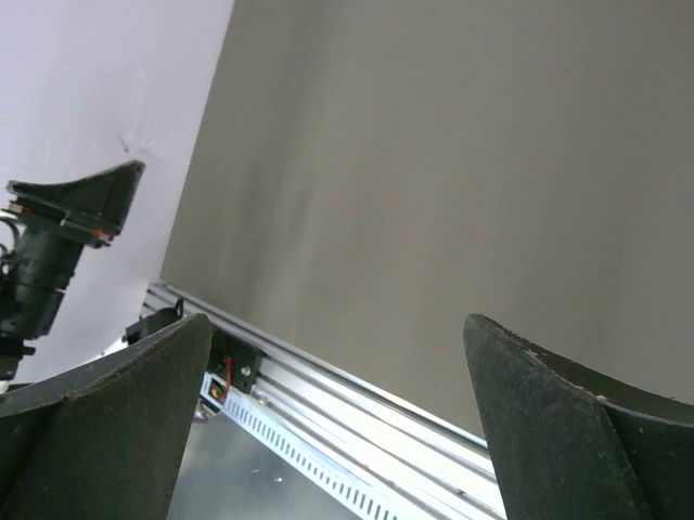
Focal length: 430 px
Relative to my fingers, the metal rail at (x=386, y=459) is on my right.
The metal rail sits 47.5 cm from the camera.
